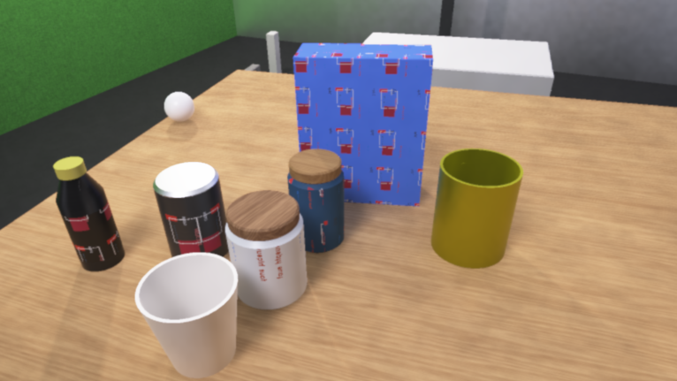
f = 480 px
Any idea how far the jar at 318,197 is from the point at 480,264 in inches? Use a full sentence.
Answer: The distance from the jar at 318,197 to the point at 480,264 is 8.1 inches.
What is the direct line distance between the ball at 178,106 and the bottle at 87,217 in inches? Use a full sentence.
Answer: distance from the ball at 178,106 to the bottle at 87,217 is roughly 16.6 inches
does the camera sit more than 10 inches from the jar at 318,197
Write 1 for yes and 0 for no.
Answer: 1
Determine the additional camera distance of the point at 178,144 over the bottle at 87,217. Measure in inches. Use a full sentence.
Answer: From the camera, the point at 178,144 is more distant than the bottle at 87,217 by 12.9 inches.
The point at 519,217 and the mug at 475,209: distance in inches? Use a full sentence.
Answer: The distance of the point at 519,217 from the mug at 475,209 is about 6.5 inches.
